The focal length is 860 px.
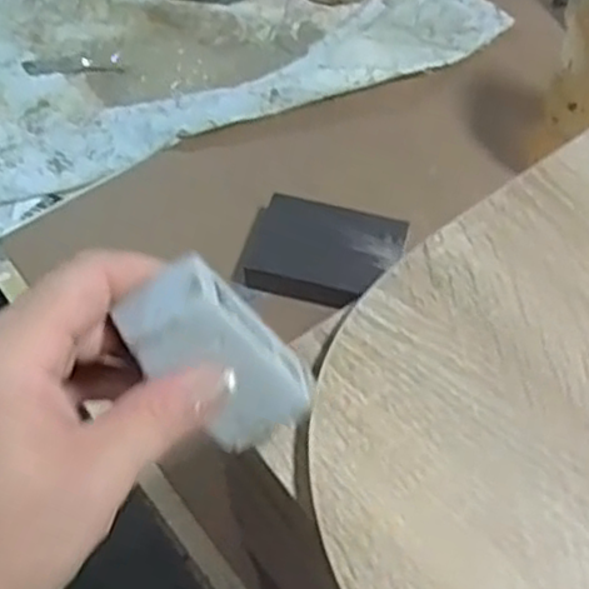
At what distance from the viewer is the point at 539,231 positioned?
365 mm

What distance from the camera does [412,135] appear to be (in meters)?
0.669

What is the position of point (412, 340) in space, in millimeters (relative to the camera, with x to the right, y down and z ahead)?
(46, 18, 336)

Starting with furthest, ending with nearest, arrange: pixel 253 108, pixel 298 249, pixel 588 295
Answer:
1. pixel 253 108
2. pixel 298 249
3. pixel 588 295

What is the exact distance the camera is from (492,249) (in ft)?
1.186

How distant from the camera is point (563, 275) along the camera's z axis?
352 mm

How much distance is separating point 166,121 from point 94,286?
44.9 cm

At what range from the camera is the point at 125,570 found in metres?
1.327

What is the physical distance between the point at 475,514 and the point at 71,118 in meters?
0.529

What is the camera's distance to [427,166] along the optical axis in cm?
65.4

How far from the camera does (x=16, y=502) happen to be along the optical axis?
232mm

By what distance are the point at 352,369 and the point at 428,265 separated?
0.059 metres

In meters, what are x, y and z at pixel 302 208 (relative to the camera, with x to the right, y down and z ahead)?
(0.005, -0.060, 0.597)

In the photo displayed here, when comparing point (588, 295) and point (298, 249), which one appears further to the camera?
point (298, 249)

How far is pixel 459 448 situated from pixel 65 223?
1.319ft

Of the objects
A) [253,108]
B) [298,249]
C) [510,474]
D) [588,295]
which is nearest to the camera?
[510,474]

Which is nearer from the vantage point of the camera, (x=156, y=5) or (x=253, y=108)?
(x=253, y=108)

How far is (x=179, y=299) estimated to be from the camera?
0.255 meters

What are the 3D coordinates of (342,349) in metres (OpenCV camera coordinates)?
(0.019, 0.022, 0.337)

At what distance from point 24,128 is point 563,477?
21.48 inches

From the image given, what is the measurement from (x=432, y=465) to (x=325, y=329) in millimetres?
77

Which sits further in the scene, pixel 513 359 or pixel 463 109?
pixel 463 109

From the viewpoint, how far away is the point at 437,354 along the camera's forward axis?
332 millimetres
